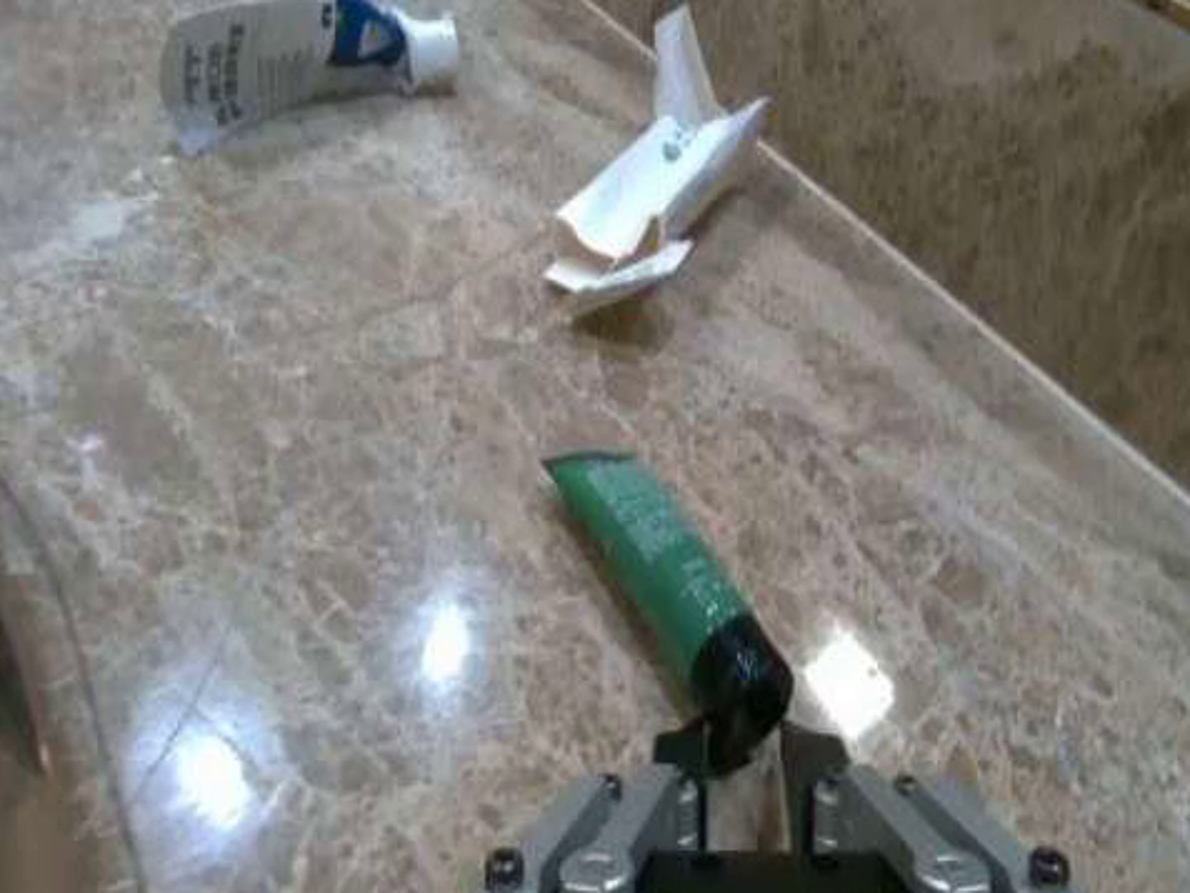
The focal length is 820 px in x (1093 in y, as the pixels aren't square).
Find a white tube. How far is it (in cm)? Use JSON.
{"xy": [288, 56], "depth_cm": 38.6}
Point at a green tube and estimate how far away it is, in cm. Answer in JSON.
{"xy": [648, 549], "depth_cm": 24.3}
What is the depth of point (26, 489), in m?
0.23
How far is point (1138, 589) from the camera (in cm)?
30.8
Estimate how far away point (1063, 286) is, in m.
0.37
